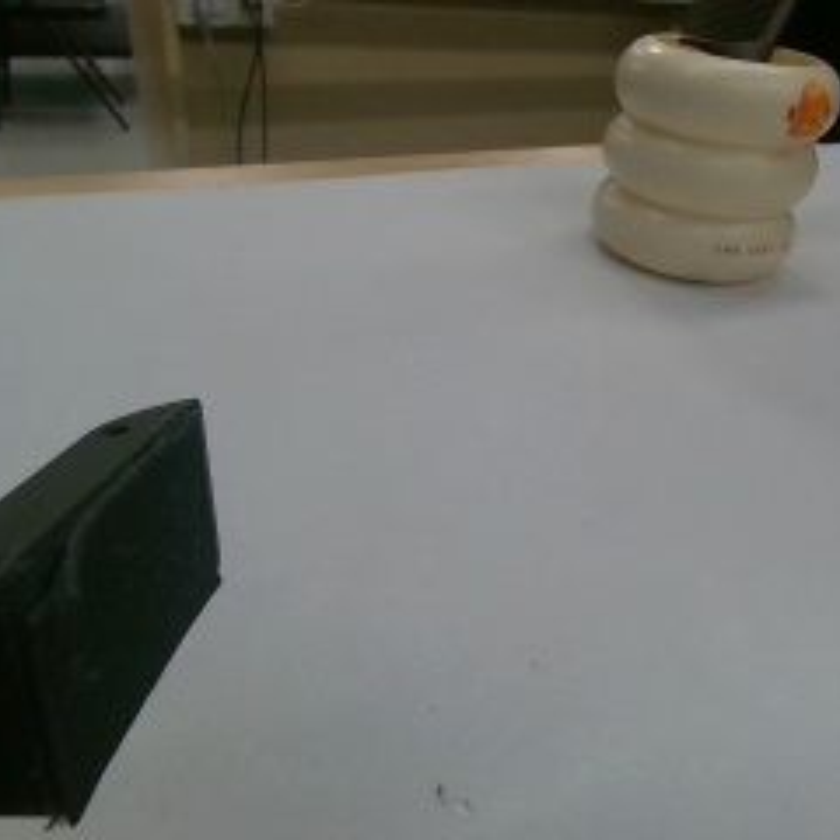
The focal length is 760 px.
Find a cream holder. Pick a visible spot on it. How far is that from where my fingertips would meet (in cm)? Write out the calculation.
Where the fingertips would meet: pixel (547, 470), depth ≈ 11.4 cm
Cream holder: pixel (722, 120), depth ≈ 32.4 cm
Forward = object depth - fingertip depth = 32.4 - 11.4 = 21.0 cm
Right of the fingertips ≈ 9.3 cm
Down from the fingertips ≈ -13.6 cm
Total distance = √(forward² + right² + down²) = √(21.0² + 9.3² + (-13.6)²) = 26.7 cm
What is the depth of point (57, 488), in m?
0.073
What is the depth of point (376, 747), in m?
0.154
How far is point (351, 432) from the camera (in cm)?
24.2
